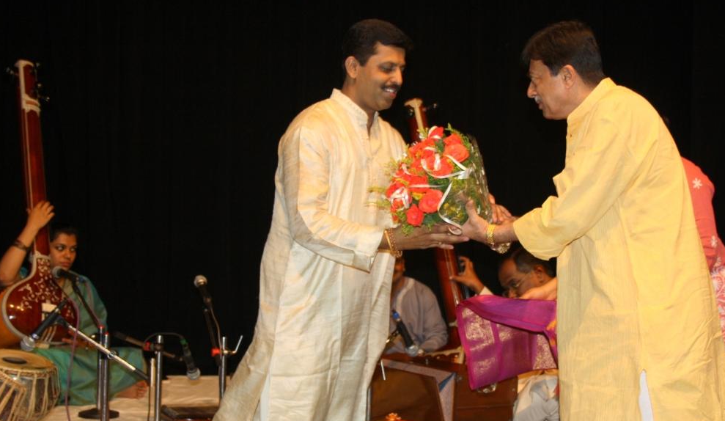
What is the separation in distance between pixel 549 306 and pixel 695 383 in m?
1.34

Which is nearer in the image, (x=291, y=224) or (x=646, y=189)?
(x=646, y=189)

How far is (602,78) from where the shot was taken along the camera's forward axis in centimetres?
269

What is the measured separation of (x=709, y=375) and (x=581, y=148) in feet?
2.33

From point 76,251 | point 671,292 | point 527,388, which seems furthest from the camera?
point 76,251

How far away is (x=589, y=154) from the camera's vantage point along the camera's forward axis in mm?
2443

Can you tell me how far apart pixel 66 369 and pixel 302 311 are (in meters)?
3.02

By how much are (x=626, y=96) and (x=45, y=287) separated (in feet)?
13.8

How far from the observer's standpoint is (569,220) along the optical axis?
245 centimetres

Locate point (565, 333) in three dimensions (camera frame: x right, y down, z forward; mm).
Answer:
(582, 352, 2558)

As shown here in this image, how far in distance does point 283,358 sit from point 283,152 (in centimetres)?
75

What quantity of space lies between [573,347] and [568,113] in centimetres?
72

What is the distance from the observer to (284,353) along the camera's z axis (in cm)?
316

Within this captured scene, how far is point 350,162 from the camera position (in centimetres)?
330

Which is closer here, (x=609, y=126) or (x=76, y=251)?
(x=609, y=126)

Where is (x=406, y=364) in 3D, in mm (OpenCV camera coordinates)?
(234, 818, 4757)

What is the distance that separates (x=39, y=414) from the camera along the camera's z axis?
444cm

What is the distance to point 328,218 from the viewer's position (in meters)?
3.09

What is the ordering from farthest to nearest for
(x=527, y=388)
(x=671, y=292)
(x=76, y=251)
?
1. (x=76, y=251)
2. (x=527, y=388)
3. (x=671, y=292)

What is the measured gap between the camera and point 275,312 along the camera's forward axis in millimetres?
3222

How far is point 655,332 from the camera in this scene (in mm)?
2381

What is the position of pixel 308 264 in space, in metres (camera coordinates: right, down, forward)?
(-0.19, 0.19, 3.23)

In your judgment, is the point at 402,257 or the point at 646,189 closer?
the point at 646,189
